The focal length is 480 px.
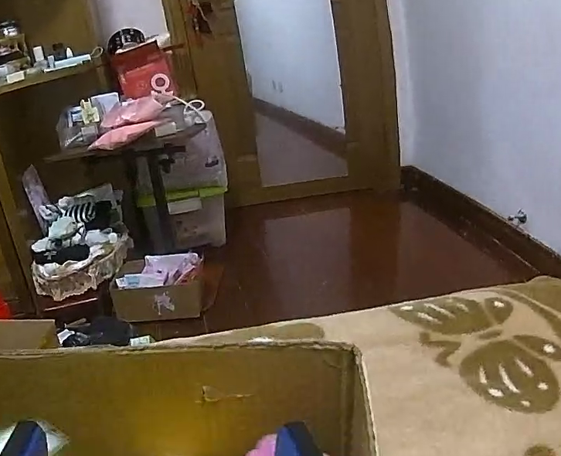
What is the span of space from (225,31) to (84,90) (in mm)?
658

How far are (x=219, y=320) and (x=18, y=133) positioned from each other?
32.17 inches

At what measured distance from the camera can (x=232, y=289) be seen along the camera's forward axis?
143.1 centimetres

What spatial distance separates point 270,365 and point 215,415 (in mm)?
44

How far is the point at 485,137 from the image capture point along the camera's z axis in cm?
157.7

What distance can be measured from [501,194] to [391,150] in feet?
2.191

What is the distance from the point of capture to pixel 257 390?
0.743 ft

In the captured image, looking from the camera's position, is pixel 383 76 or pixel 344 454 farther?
pixel 383 76

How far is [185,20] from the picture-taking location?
5.536ft

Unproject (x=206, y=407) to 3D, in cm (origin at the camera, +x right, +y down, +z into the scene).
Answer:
(-3.6, 9.2, 23.2)

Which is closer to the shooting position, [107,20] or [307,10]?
[107,20]

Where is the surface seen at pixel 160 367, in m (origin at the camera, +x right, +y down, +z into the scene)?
(-0.059, 0.069, 0.223)

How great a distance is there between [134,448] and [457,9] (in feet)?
5.732

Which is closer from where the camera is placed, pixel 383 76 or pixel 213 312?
pixel 213 312

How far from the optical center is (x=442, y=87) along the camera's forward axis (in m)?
1.772

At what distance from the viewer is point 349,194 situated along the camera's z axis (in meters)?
2.161

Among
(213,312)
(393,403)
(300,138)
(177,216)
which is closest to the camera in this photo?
(393,403)

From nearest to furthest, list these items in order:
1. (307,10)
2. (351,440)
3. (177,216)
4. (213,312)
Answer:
(351,440) → (213,312) → (177,216) → (307,10)

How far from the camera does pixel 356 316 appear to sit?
42.8 cm

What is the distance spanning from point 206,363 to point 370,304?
1168 mm

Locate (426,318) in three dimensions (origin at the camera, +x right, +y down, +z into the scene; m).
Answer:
(0.135, 0.076, 0.417)

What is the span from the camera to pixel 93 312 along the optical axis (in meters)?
1.196

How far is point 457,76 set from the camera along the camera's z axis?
1.653 m
